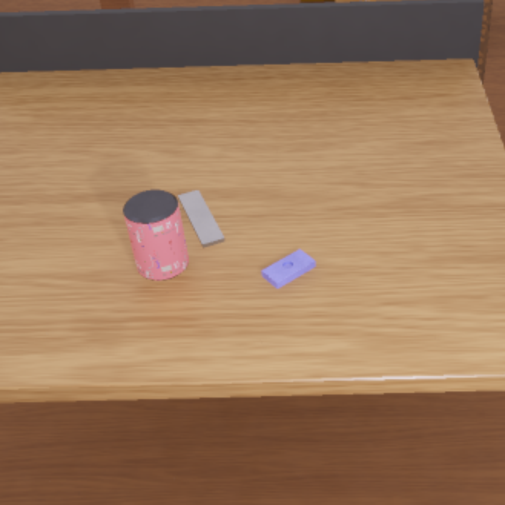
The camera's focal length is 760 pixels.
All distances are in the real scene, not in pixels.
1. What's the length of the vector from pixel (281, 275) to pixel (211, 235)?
14.6 centimeters
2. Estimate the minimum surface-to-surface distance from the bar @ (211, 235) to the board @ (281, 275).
9.9 centimeters
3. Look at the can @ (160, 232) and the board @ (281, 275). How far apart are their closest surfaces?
11.0 centimeters
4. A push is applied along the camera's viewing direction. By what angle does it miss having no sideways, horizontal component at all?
50°
